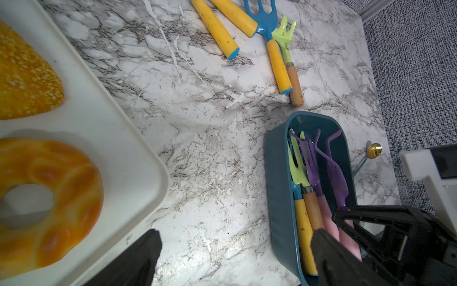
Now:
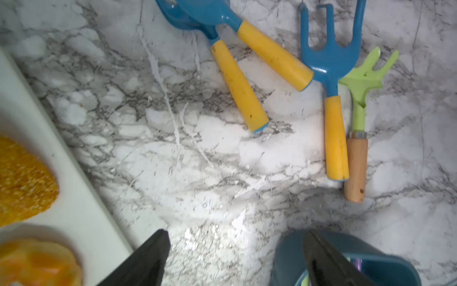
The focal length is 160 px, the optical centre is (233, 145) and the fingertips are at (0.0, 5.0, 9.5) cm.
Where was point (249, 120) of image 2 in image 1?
[227, 46]
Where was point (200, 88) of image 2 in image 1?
[186, 27]
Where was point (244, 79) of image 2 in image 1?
[218, 19]
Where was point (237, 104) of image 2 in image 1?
[215, 38]
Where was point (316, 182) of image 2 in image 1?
[275, 98]
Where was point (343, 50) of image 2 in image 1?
[269, 16]
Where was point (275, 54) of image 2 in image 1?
[234, 8]
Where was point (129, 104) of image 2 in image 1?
[130, 30]
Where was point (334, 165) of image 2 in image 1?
[282, 80]
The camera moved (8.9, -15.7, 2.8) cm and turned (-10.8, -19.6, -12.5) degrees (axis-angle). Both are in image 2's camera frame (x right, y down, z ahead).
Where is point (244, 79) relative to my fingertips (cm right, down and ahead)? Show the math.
In image 1: (218, 19)
Lens distortion: small, but non-square pixels can throw off triangulation
Depth ≈ 17.6 cm
Right of the camera ≈ 1.2 cm
Down from the camera ≈ -6.9 cm
From the fingertips = (right, down, depth) - fingertips = (1.2, -6.9, 17.6) - (0.0, 5.0, 9.5) = (1.2, -11.9, 8.1) cm
Between the fingers? no
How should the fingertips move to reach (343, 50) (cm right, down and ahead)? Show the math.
In image 1: (269, 16)
Lens distortion: small, but non-square pixels can throw off triangulation
Depth ≈ 19.6 cm
Right of the camera ≈ 13.6 cm
Down from the camera ≈ -11.0 cm
From the fingertips = (right, down, depth) - fingertips = (13.6, -11.0, 19.6) - (0.0, 5.0, 9.5) = (13.6, -16.0, 10.1) cm
Between the fingers? no
